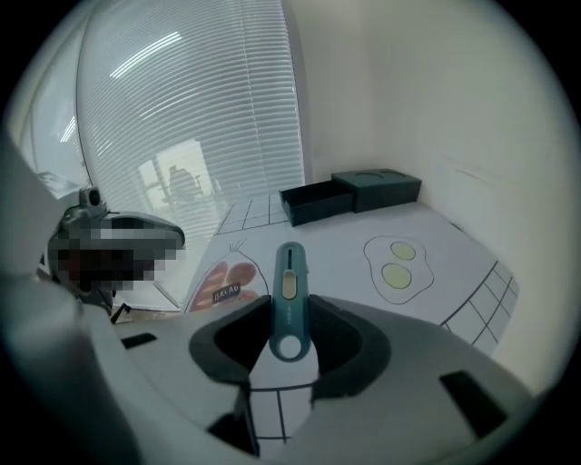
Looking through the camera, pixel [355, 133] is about 16.0 inches away.
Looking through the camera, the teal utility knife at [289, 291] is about 4.3 inches away.
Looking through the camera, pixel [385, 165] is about 16.2 inches away.
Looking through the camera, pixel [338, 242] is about 9.5 inches away.
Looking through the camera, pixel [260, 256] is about 9.5 inches away.
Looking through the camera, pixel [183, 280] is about 28.3 inches away.
